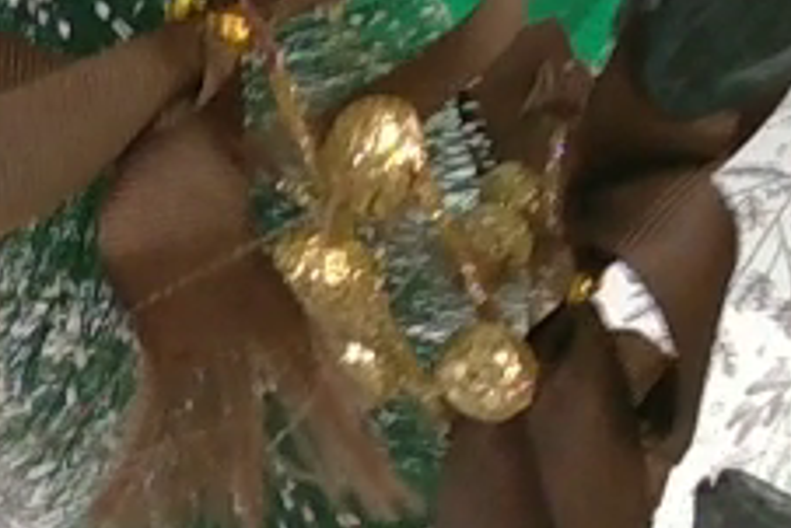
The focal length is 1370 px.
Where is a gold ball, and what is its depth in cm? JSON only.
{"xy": [379, 145], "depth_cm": 15.4}
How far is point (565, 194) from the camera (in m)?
0.176
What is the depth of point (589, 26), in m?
0.471
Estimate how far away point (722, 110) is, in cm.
16.3
